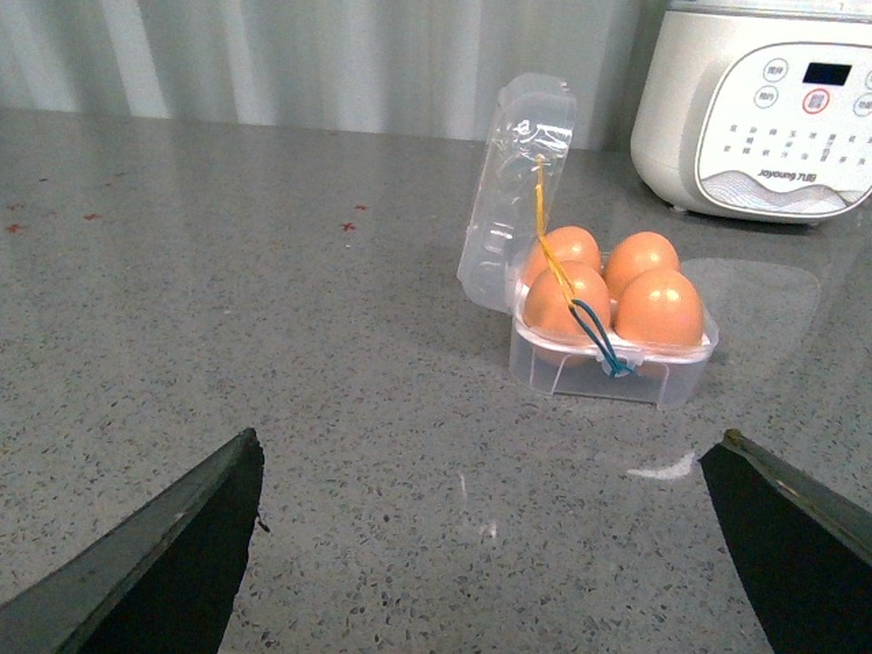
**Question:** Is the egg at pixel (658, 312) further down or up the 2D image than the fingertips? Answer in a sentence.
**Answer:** In the 2D image, the egg at pixel (658, 312) appears further up.

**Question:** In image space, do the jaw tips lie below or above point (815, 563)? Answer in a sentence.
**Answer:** The jaw tips appear above point (815, 563) in the shot.

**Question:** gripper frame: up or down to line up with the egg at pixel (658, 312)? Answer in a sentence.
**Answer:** You'd move down.

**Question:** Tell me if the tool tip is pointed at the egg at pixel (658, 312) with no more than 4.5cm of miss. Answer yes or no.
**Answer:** no

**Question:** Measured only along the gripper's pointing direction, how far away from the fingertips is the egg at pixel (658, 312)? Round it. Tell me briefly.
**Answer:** About 14cm, forward only.

